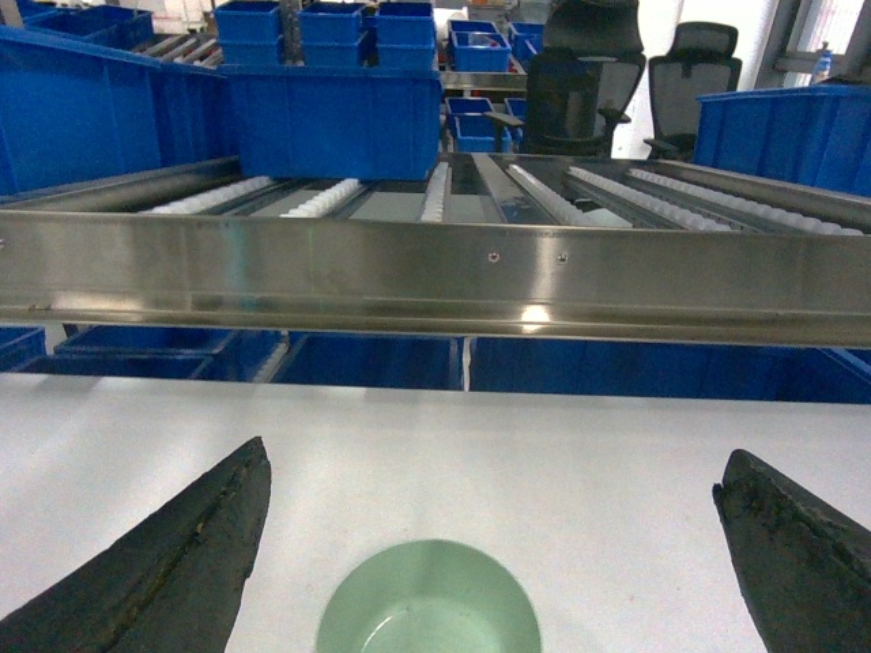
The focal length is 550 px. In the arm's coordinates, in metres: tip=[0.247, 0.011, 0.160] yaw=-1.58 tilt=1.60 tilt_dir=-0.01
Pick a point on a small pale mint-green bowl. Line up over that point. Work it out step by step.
Small pale mint-green bowl: at (428, 600)
Going straight down, the gripper lands: below the picture
Offset right in the picture ≈ -0.019 m
Offset up in the picture ≈ 0.148 m
Picture right, in the arm's axes = (cos(yaw), sin(yaw)) = (cos(-1.58), sin(-1.58)) = (-0.009, -1.000)
Picture up, in the arm's axes = (-sin(yaw), cos(yaw)) = (1.000, -0.009)
Move = offset right · picture right + offset up · picture up = -0.019 · (-0.009, -1.000) + 0.148 · (1.000, -0.009) = (0.148, 0.018) m
Goal = tip + move = (0.247, 0.011) + (0.148, 0.018) = (0.395, 0.029) m
Distance to move = √(0.148² + 0.018²) = 0.149 m
Lined up before moving (within 0.02 m)? 0.149 ≥ 0.02, so no
